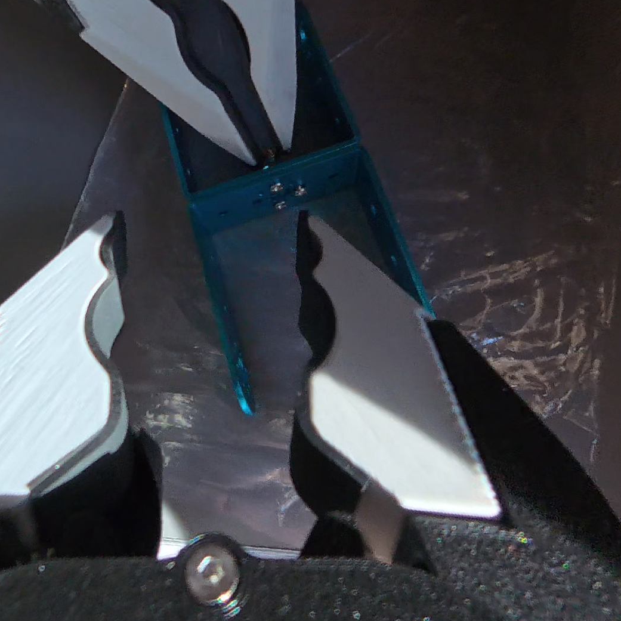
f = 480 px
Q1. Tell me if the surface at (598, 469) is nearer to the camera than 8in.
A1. yes

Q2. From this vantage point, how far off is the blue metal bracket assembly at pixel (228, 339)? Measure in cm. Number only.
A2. 14.1

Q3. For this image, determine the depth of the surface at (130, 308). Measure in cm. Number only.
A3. 16.0

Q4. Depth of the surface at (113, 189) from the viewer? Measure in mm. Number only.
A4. 168

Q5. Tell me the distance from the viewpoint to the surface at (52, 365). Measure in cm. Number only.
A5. 7.6

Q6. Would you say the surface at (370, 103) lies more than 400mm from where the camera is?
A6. no

